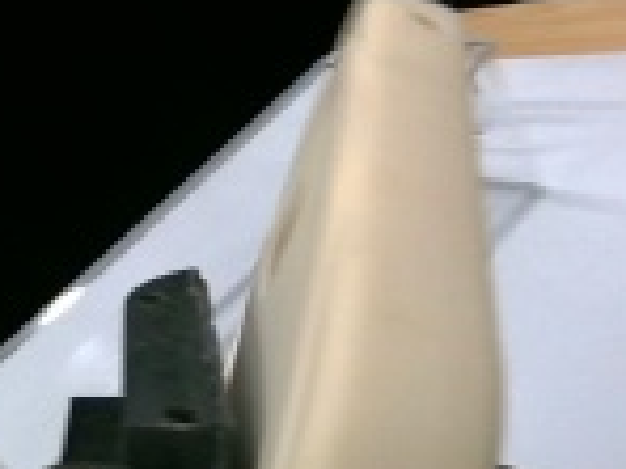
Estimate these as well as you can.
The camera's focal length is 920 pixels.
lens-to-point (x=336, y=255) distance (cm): 7.3
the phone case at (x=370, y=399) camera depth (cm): 6.5
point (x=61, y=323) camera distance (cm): 51.3
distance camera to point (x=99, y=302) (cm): 51.9
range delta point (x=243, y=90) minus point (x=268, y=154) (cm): 69.9
